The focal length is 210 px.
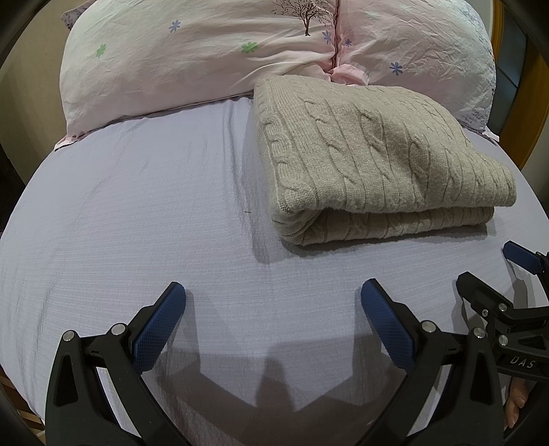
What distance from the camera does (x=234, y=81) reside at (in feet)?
0.790

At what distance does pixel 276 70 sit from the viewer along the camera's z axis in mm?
234

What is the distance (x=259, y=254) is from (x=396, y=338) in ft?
0.289

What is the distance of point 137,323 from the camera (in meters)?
0.068

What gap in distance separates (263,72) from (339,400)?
34.6 centimetres

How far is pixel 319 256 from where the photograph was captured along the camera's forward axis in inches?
5.05

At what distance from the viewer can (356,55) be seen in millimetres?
237

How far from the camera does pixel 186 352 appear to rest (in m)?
0.094

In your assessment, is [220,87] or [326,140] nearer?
[326,140]

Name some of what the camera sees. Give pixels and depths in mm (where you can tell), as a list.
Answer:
- lavender sheet [137, 206]: 147 mm
- pink floral pillows [192, 58]: 200 mm
- folded beige cable-knit sweater [371, 154]

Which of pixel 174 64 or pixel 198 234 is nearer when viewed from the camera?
pixel 198 234

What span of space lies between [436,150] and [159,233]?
19.6 centimetres

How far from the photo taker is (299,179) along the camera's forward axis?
0.102 metres

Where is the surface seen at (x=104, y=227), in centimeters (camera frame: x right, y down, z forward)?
(-14.1, 0.1, 13.4)

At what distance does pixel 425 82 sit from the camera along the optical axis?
23.6 cm

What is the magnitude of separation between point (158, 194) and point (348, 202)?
0.143 m

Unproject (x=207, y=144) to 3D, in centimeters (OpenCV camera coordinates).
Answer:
(-6.5, -8.0, 18.8)

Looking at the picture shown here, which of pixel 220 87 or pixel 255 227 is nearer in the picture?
pixel 255 227
